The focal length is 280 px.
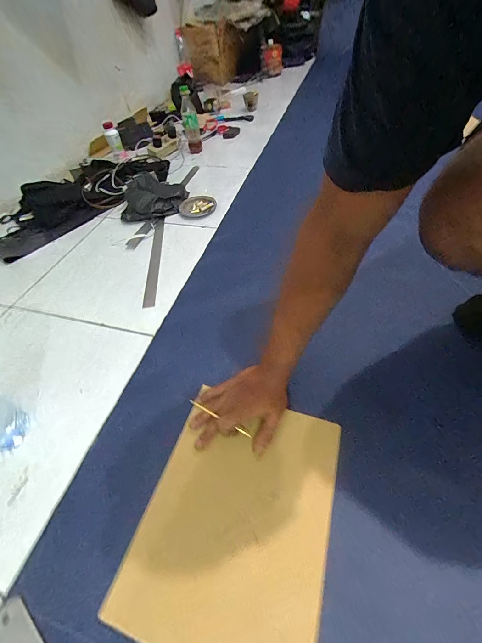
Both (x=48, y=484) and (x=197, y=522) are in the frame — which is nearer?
(x=197, y=522)

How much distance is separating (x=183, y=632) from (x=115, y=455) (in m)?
0.226

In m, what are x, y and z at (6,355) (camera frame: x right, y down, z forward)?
(-0.456, 0.066, 0.534)

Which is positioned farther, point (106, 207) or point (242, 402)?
point (106, 207)

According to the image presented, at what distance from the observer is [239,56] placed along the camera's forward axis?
203.9 cm

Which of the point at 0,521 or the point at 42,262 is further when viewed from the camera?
the point at 42,262

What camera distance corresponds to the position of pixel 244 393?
43.3 centimetres

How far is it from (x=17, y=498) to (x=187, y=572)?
0.904ft

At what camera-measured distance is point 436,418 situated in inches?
17.46

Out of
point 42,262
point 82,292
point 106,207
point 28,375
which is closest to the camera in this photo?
point 28,375

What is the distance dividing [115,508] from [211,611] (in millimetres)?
174

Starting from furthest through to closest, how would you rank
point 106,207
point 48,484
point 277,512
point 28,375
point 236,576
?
1. point 106,207
2. point 28,375
3. point 48,484
4. point 277,512
5. point 236,576

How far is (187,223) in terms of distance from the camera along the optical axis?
0.822 meters

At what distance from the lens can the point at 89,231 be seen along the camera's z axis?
0.842m

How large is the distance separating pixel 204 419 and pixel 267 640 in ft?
0.826

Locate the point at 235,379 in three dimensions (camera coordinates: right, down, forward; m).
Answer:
(-0.009, 0.097, 0.458)

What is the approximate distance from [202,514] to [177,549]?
45 millimetres

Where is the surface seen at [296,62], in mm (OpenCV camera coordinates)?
(426, -1980, 2102)

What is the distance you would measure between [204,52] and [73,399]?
6.989ft

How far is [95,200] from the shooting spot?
881mm

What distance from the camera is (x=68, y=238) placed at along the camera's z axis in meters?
0.815

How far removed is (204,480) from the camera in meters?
0.390

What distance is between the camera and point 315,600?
1.031 feet
